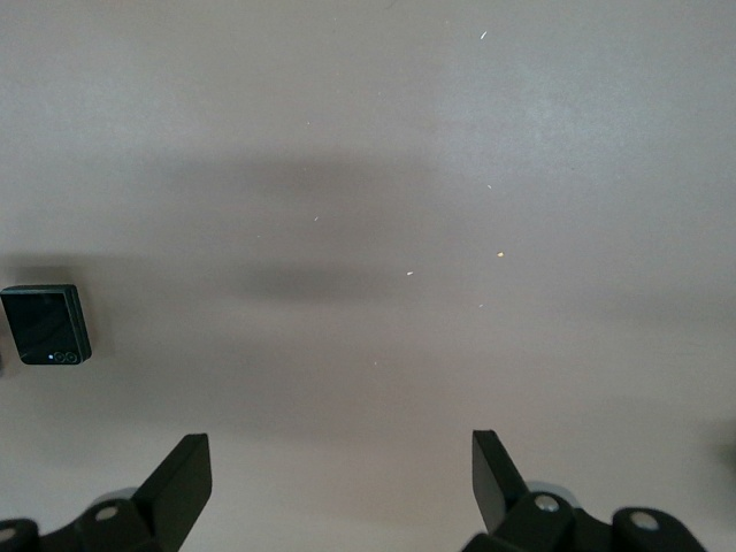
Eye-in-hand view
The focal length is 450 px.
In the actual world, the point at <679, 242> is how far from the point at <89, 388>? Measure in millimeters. 600 mm
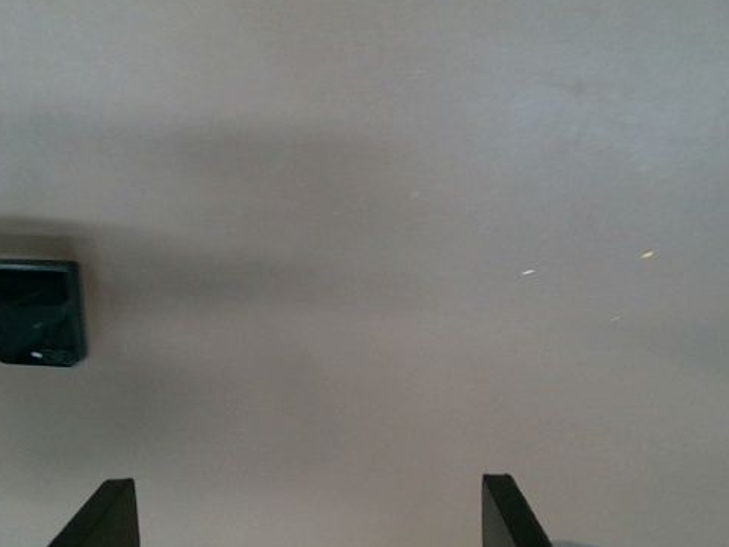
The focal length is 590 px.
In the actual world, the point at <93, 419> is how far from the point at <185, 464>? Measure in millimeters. 86 mm
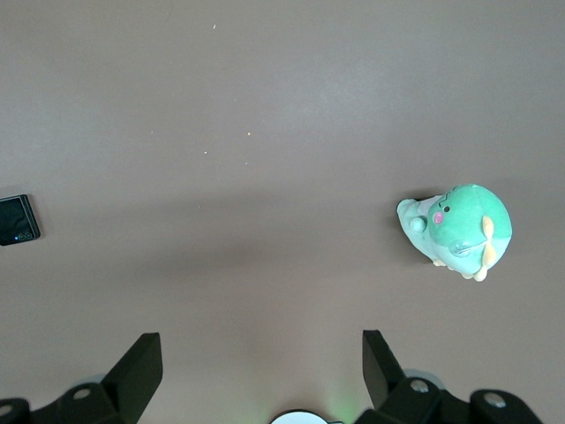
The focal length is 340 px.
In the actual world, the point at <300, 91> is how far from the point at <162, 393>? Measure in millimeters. 651 mm
